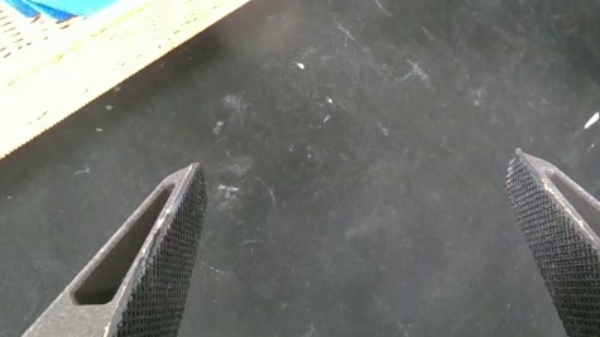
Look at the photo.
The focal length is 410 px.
The depth at the spot at column 315, row 293 is 28.0 centimeters.
The depth at the black cloth-draped worktop near column 433, row 124 is 32.7 centimeters.
The depth at the tan wicker basket near column 41, row 62 is 24.0 centimeters.
The depth at the spot at column 249, row 34 is 33.2 centimeters.
The depth at the spot at column 143, row 269 is 8.7 centimeters.
The depth at the spot at column 269, row 80 is 32.3 centimeters.
